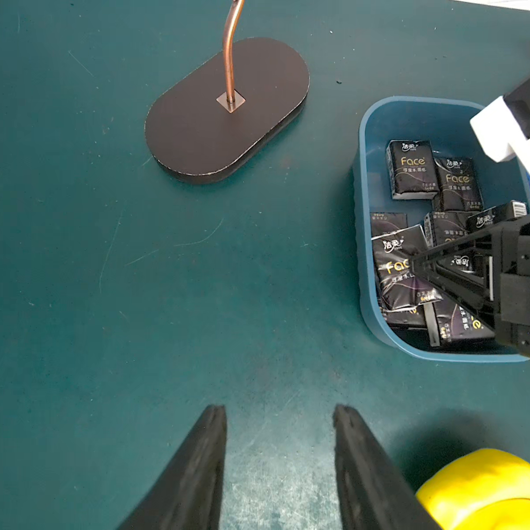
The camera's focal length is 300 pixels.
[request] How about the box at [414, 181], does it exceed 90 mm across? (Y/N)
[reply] N
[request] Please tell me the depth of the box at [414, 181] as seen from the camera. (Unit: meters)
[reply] about 0.318 m
